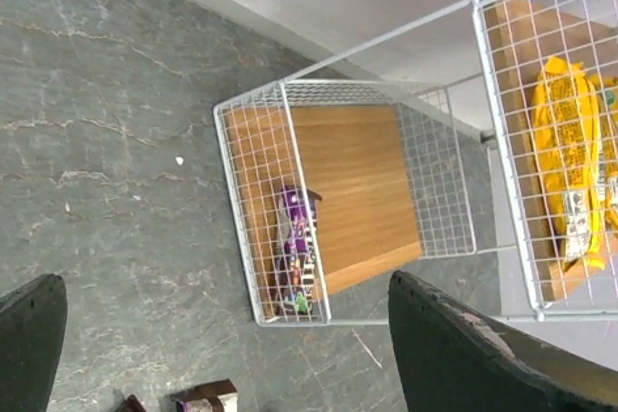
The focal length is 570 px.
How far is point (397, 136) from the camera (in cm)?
69.8
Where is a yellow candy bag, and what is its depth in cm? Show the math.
Position in the image: (563, 100)
Opposite edges: (563, 60), (569, 264)
Size in pixels = √((569 − 563)² + (264 − 60)²) = 204 px
Physical size ≈ 11.9 cm
Distance from the camera = focal length × physical size / size in pixels = 570 × 11.9 / 204 = 33.2 cm
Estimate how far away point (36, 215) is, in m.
0.381
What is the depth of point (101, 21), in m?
0.437
